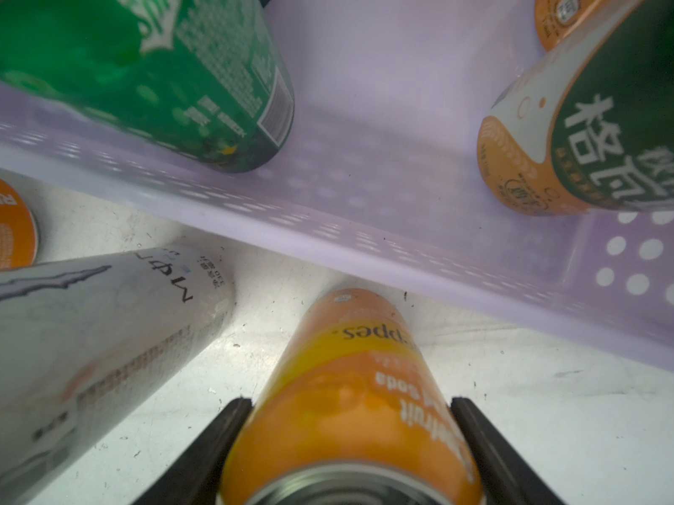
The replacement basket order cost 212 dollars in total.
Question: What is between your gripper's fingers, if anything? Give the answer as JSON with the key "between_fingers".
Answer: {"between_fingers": "orange and yellow soda can"}

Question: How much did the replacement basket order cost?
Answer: 212 dollars

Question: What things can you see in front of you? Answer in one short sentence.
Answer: I can see several drink cans in orange, green and white, and a pale purple plastic basket on a white surface.

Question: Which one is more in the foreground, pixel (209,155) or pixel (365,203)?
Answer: Pixel (209,155).

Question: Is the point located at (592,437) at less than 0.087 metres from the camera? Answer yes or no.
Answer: No.

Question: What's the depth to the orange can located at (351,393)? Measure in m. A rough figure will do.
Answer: 0.07 metres.

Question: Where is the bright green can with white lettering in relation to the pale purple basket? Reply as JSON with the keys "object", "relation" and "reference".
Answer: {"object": "bright green can", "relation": "in", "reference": "pale purple basket"}

